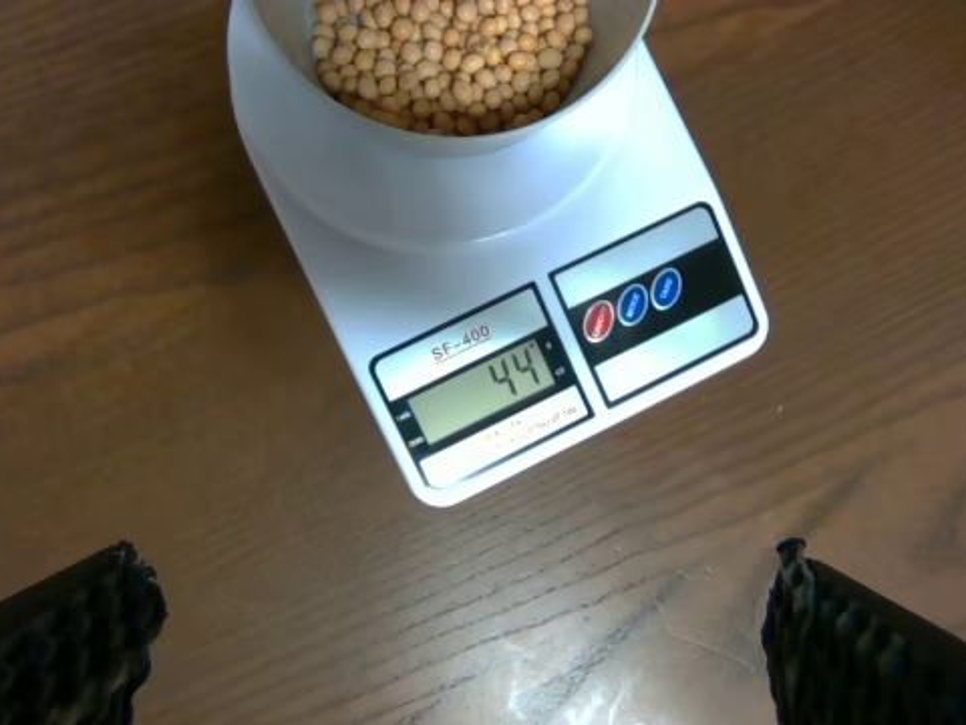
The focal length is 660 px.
<question>How far would the fingers have to move in a straight line to touch the display seen at (496, 383)? Measure in mm. Leave out the unit.</question>
<answer>148</answer>
<question>How far across, left or right, is the scale seen at (528, 270) from the jaws? Measure in mm.</question>
<answer>right: 22</answer>
<question>Quick one: is the red round button seen at (598, 319) leftward of the tool tip?</question>
<answer>no</answer>
<question>Along the line the hand is pointing, how far ahead of the fingertips does the scale seen at (528, 270) lie? Measure in mm. Leave out the unit.</question>
<answer>159</answer>
<question>How far forward along the approach axis does the red round button seen at (598, 319) sit relative to the gripper's fingertips? Measure in mm. Leave out the unit.</question>
<answer>155</answer>
